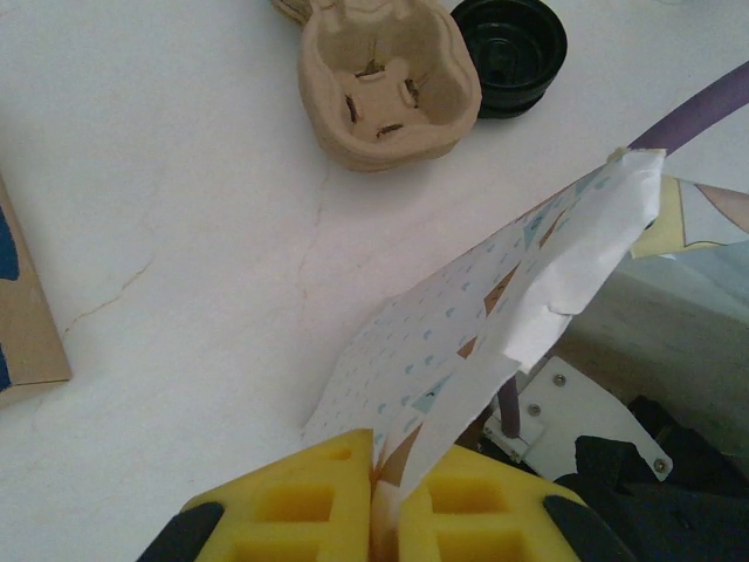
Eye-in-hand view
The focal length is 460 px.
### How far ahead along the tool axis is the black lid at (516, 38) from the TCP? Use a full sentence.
Moving straight along its axis, the tool tip reaches the level of the black lid at (516, 38) after 32.9 centimetres.

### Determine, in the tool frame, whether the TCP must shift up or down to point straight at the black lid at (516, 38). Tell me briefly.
Move up.

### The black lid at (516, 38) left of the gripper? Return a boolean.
False

